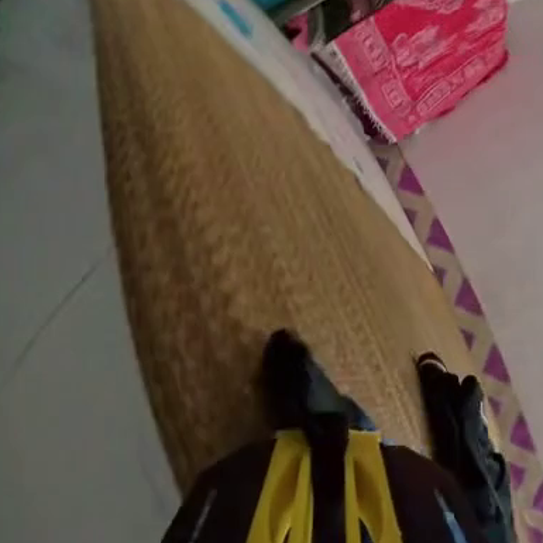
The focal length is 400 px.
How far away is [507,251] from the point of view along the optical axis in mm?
1915

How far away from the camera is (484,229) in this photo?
6.539 feet

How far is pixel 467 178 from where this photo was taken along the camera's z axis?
2.070 m

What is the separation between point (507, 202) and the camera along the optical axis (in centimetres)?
194.0

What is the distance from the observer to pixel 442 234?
6.944 feet

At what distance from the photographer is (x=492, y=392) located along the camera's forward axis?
1834 mm

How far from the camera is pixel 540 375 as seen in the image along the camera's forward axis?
1.718 meters

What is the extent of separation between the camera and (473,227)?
202.8 centimetres

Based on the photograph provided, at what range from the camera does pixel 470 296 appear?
199.0 centimetres
